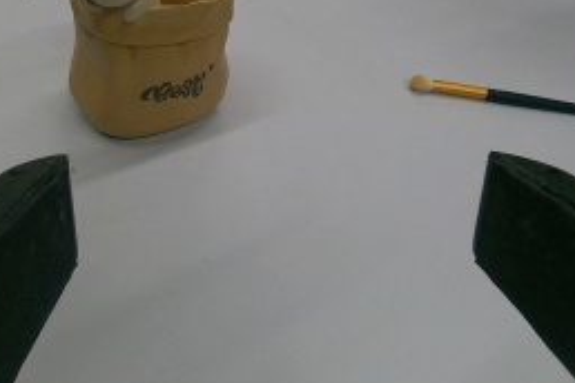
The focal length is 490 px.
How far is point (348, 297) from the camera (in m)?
0.21
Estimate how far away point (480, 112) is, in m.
0.30
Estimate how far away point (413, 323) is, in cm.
20.3
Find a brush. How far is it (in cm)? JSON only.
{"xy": [533, 101], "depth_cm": 31.0}
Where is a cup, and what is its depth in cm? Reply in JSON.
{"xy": [154, 50], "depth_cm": 22.0}
